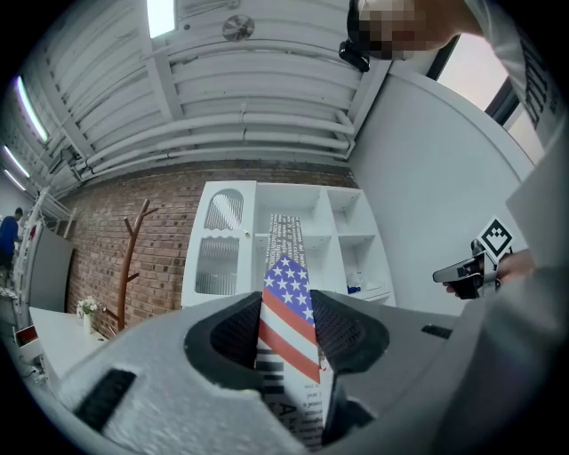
Estimate the camera's range to the spot at pixel (292, 156). Round it. -> 1.38m from the camera.
Report the depth value at the book seen at (286, 257). Round it. -> About 0.11m from the camera.
Depth check: which is nearer the camera, the spot at pixel (208, 317) or the spot at pixel (172, 164)? -> The nearer one is the spot at pixel (208, 317).
dist the book seen at (286, 257) to the spot at pixel (194, 186)? Round it. -> Roughly 1.33m in a straight line.
